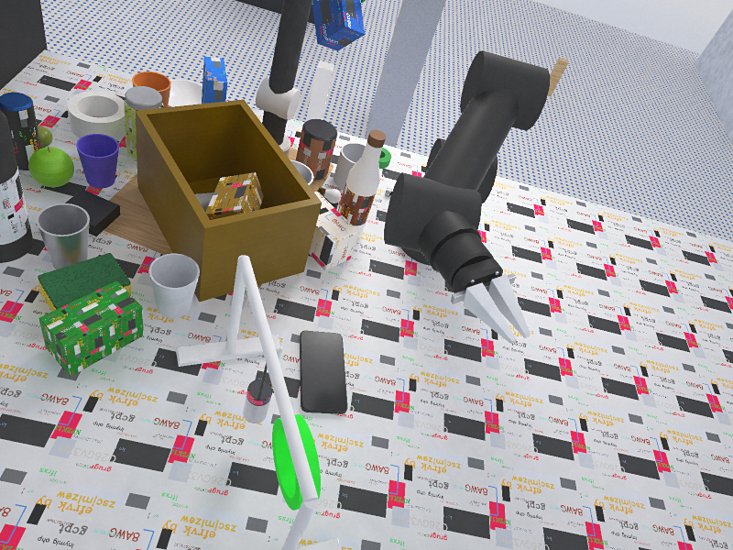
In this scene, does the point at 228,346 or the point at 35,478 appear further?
the point at 228,346

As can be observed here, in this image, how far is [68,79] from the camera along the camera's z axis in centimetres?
128.9

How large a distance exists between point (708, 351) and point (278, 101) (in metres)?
1.020

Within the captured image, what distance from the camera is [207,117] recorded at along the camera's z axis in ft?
3.518

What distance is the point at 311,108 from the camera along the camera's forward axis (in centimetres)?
271.8

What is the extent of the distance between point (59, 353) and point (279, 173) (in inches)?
17.73

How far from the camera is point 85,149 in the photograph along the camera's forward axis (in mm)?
1074

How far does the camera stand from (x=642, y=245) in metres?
1.421

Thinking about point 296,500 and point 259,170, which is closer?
point 296,500

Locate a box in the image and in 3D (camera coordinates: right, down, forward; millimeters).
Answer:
[235, 196], at (-216, -130, 974)

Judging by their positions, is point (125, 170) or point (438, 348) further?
point (125, 170)

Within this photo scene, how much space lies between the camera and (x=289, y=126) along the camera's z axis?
1382 mm

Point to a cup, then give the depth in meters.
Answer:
(64,224), 0.941 meters

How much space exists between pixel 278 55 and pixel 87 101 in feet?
1.346

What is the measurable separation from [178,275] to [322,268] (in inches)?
10.55

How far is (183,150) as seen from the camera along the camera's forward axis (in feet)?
3.600

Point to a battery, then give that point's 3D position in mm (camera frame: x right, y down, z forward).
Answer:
(255, 405), at (-146, 172, 773)

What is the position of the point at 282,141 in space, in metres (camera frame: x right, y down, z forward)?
(-0.181, -0.288, 1.269)

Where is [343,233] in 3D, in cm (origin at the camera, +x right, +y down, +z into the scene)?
(-4.2, -7.6, 106.7)

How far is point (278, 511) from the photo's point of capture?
78.0cm
